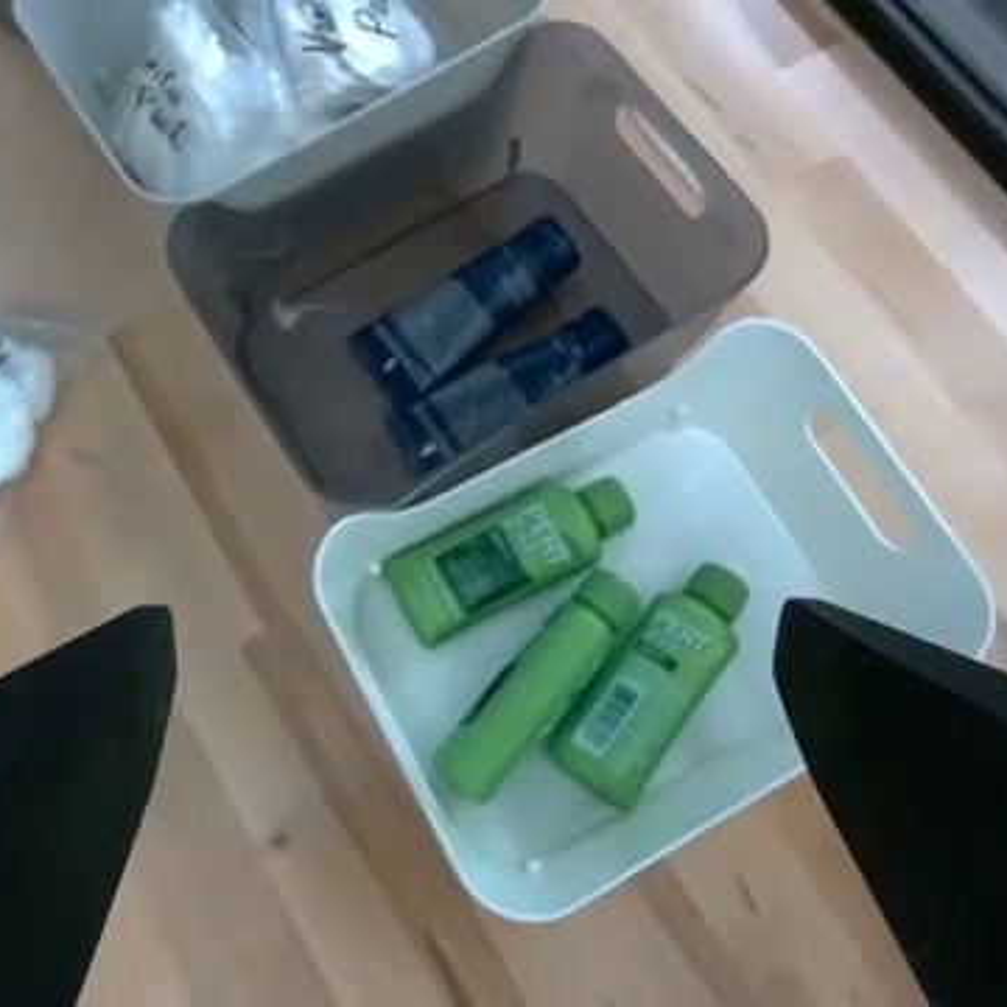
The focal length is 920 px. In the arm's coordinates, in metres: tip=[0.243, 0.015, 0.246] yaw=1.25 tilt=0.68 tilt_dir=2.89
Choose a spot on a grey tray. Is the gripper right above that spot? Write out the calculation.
Grey tray: at (471, 267)
Where the gripper would land: (476, 752)
Offset right in the image ≈ 0.001 m
Offset up in the image ≈ 0.204 m
Image right, in the arm's axes = (cos(yaw), sin(yaw)) = (cos(1.25), sin(1.25)) = (0.315, 0.949)
Image up, in the arm's axes = (-sin(yaw), cos(yaw)) = (-0.949, 0.315)
Move = offset right · image right + offset up · image up = 0.001 · (0.315, 0.949) + 0.204 · (-0.949, 0.315) = (-0.193, 0.065) m
New position = tip + move = (0.243, 0.015) + (-0.193, 0.065) = (0.050, 0.080) m
Length of the move = √((-0.193)² + 0.065²) = 0.204 m
Lined up (within 0.02 m)? 0.204 ≥ 0.02, so no
